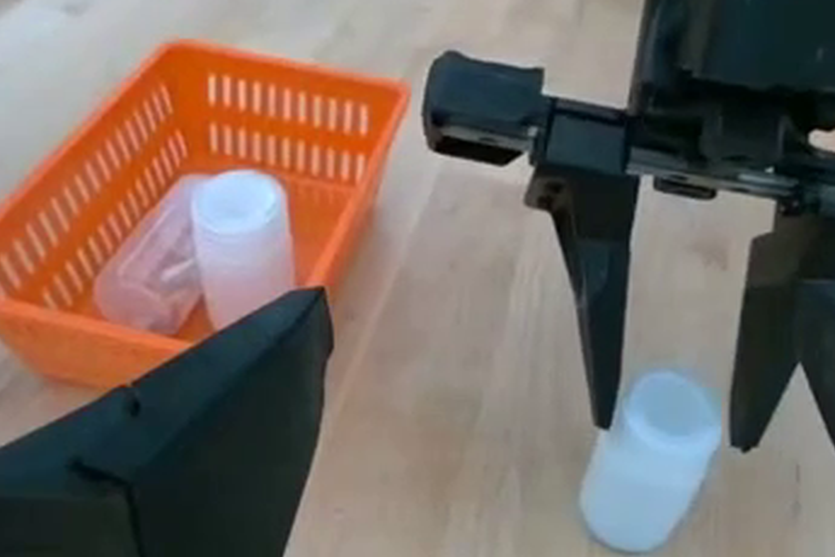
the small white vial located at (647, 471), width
3.2 centimeters.
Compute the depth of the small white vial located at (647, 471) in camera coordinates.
22.7 centimeters.
